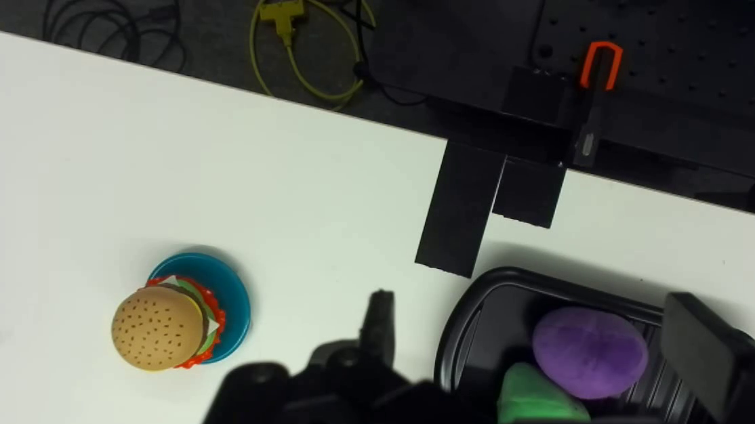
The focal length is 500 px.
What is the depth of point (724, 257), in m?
0.406
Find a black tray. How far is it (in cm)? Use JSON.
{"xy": [511, 295], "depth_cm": 41.8}
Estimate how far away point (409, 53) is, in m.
0.456
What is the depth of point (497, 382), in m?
0.429
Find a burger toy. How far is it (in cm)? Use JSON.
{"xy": [182, 320], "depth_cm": 39.6}
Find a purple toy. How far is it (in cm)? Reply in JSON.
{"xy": [589, 344], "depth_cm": 36.1}
